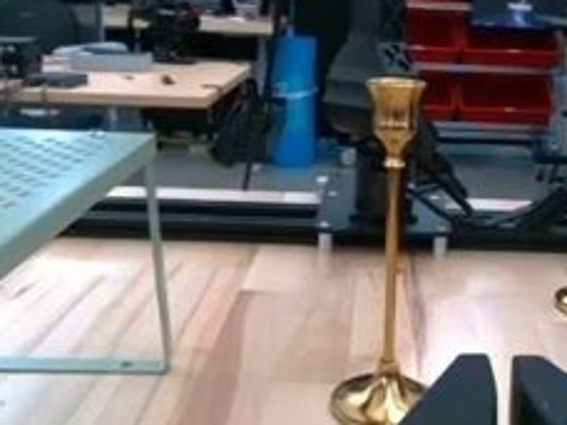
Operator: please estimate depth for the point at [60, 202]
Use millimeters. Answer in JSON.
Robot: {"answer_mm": 349}
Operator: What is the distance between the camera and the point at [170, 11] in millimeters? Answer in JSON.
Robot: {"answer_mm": 2846}
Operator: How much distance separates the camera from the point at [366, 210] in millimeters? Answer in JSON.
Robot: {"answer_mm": 763}
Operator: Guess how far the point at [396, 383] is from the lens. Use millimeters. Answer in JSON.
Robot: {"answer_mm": 470}
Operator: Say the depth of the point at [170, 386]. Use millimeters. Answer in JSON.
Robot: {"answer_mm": 511}
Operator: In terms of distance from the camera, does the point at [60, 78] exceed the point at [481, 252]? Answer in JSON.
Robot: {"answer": true}
